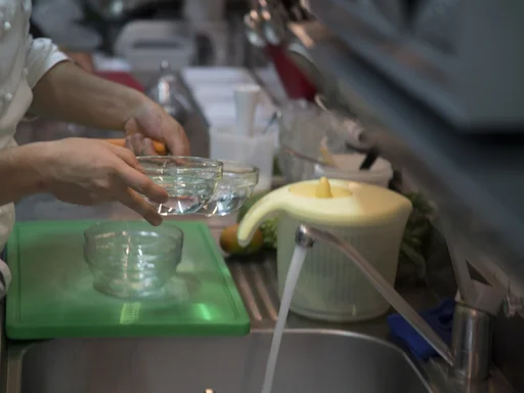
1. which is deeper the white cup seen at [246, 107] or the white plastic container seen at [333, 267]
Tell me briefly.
Looks like the white cup.
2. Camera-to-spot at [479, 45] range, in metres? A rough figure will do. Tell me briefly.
Roughly 1.1 meters.
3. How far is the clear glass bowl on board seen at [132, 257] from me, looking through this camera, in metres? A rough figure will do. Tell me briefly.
About 2.0 meters from the camera.
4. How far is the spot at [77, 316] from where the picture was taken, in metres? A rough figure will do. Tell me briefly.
Approximately 1.9 meters.
